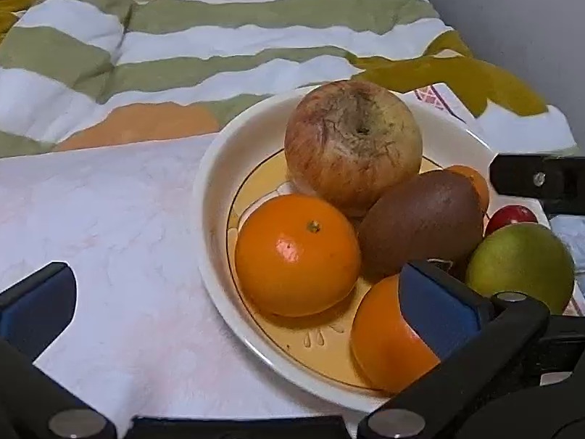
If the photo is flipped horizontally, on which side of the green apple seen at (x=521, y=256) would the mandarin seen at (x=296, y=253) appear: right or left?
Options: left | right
right
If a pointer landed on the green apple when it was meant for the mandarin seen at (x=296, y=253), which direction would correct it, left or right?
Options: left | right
left
